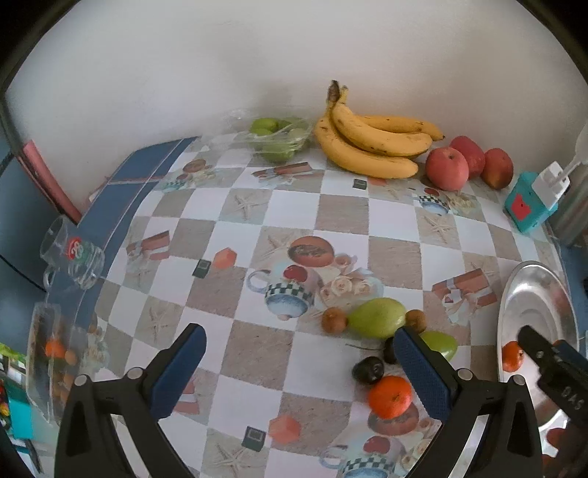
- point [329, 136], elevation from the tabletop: 0.044 meters
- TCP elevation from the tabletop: 0.091 meters
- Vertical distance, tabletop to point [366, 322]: 0.028 meters
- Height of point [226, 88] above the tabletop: 0.102 meters
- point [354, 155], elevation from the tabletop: 0.029 meters
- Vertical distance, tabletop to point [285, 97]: 0.066 meters
